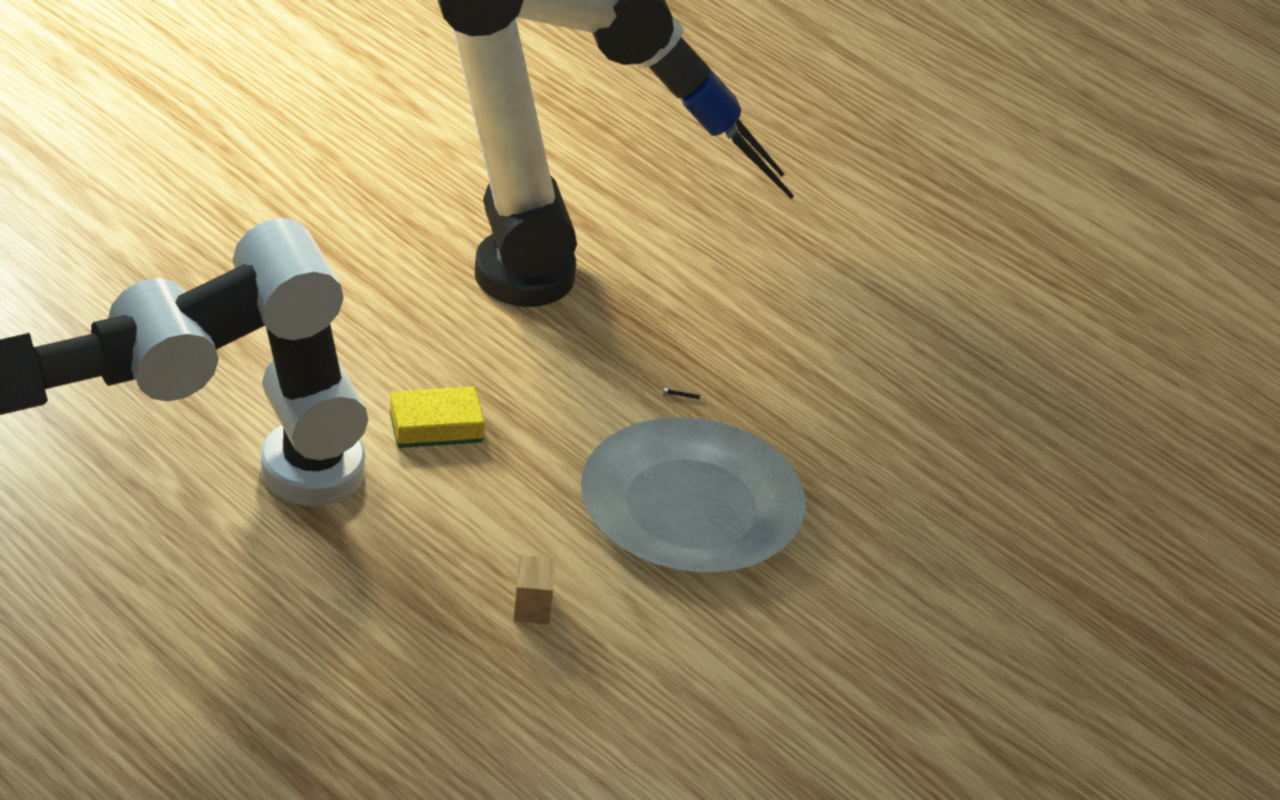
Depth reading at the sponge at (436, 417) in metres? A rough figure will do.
Seen from the camera, the sponge at (436, 417) lies at a depth of 3.2 m.
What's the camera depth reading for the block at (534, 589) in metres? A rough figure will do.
Along the camera's viewing axis, the block at (534, 589) is 3.0 m out.
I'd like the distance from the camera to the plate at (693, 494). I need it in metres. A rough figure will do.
From the lens, the plate at (693, 494) is about 3.2 m away.
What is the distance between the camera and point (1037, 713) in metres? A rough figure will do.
Point (1037, 713) appears at a camera distance of 3.0 m.
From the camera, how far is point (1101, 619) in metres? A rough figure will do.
The z-distance from the camera to point (1101, 619) is 3.1 m.
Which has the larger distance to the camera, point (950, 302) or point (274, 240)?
Of point (950, 302) and point (274, 240), the more distant from the viewpoint is point (950, 302).
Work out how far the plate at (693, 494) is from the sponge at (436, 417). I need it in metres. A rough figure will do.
From the plate at (693, 494) to the sponge at (436, 417) it is 0.3 m.
